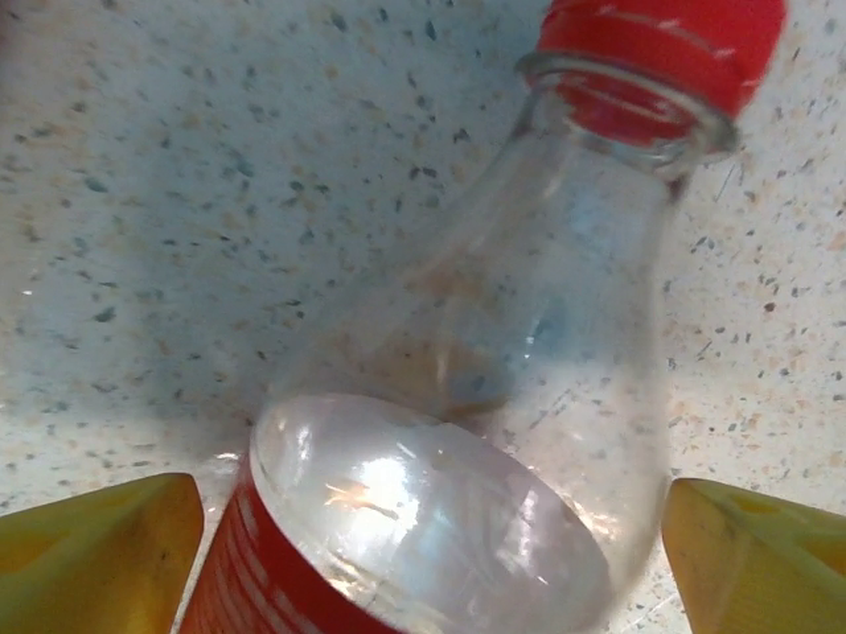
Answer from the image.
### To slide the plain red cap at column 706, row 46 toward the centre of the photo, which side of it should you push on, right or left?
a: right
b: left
a

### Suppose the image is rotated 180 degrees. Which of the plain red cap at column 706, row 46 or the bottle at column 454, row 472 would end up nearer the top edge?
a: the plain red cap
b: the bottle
b

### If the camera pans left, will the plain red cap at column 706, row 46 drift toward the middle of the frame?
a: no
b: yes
a

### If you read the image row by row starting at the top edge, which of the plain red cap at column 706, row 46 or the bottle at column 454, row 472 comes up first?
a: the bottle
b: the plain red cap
b

